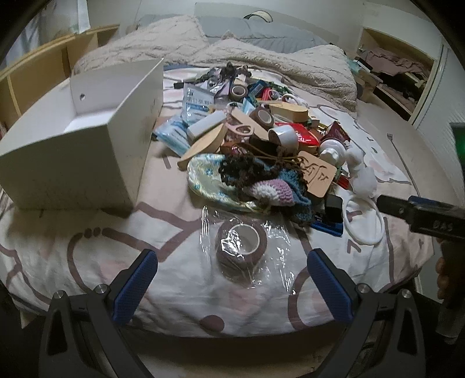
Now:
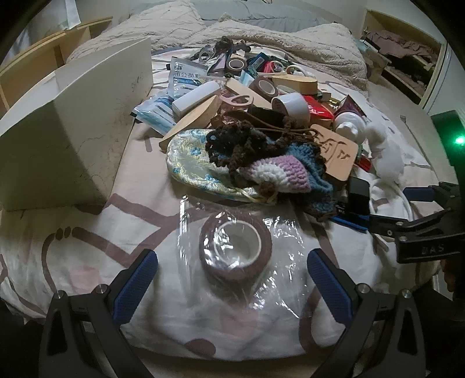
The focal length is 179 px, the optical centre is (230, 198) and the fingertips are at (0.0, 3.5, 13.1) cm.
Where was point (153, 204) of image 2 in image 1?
[177, 211]
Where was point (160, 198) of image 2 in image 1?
[182, 207]
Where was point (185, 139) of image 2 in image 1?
[201, 161]
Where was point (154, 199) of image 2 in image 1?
[177, 207]
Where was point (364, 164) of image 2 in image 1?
[342, 183]
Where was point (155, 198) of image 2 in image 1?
[177, 207]
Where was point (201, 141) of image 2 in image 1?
[213, 164]
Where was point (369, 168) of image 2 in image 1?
[347, 186]
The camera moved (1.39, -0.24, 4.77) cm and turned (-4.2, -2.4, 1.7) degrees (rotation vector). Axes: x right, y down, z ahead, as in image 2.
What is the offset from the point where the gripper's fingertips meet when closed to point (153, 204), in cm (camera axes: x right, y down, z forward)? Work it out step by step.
Same point in image 1: (177, 211)
Lens distortion: too large to triangulate
Depth ≈ 13.6 cm
Right of the camera ≈ -6.3 cm
Down from the camera ≈ 0.5 cm
From the fingertips = (right, down, depth) − fingertips = (-6.3, 0.5, 13.6) − (0.0, 3.5, 13.1) = (-6.3, -3.0, 0.5) cm
Would closing now pinch that exact spot? no
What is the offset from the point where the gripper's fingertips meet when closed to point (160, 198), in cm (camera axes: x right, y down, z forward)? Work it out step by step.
Same point in image 1: (182, 207)
Lens distortion: small
Corrected for the turn = (182, 207) rotated by (4.2, 2.4, -1.7) degrees = (190, 195)
Shift in x = 190 − 160 = 30 px
Pixels from centre = 190 − 230 = -40 px
Depth = (focal length × move right − pixels from centre × move ahead) ÷ shift = (179 × 1.39 − (-40) × 4.77) ÷ 30 = (248.81 − (-190.8)) ÷ 30 = 439.61 ÷ 30 = 14.7 cm
Right of the camera ≈ -6.1 cm
Down from the camera ≈ 0.0 cm
From the fingertips = (right, down, depth) − fingertips = (-6.1, 0.0, 14.7) − (0.0, 3.5, 13.1) = (-6.1, -3.5, 1.6) cm
Would closing now pinch that exact spot? no
